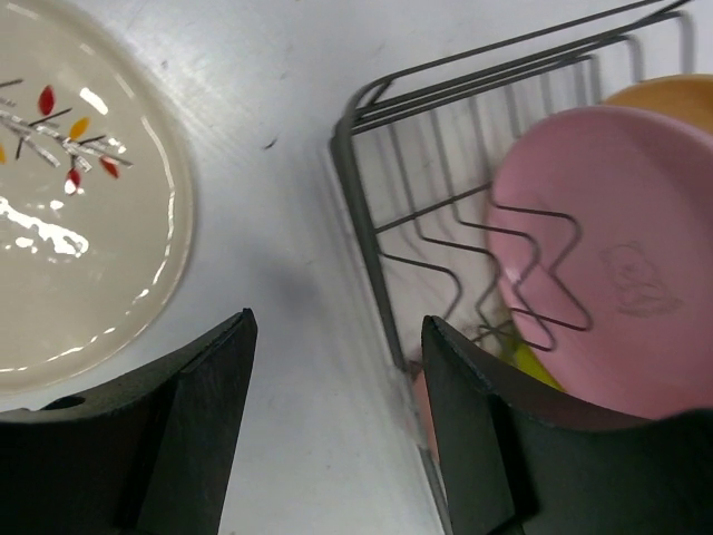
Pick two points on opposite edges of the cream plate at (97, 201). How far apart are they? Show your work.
Physical size: about 18.4 cm
Edge pixels: (96, 28), (96, 363)
Apparent size = 363 - 28 = 335 px
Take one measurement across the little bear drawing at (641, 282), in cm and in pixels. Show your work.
Physical size: about 4.1 cm
Edge pixels: (628, 243), (652, 315)
Apparent size = sqrt((652 - 628)^2 + (315 - 243)^2) = 76 px
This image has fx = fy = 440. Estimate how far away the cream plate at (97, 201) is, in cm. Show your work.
Depth = focal length * physical size / apparent size = 440 * 18.4 / 335 = 24.2 cm
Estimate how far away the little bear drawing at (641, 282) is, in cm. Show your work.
Depth = focal length * physical size / apparent size = 440 * 4.1 / 76 = 23.7 cm
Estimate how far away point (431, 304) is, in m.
0.334
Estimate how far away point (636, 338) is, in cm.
24.3
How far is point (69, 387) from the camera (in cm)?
25.5
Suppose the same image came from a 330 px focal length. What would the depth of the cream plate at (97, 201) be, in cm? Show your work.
Depth = focal length * physical size / apparent size = 330 * 18.4 / 335 = 18.1 cm
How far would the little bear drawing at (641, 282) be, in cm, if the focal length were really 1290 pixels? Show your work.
Depth = focal length * physical size / apparent size = 1290 * 4.1 / 76 = 69.6 cm
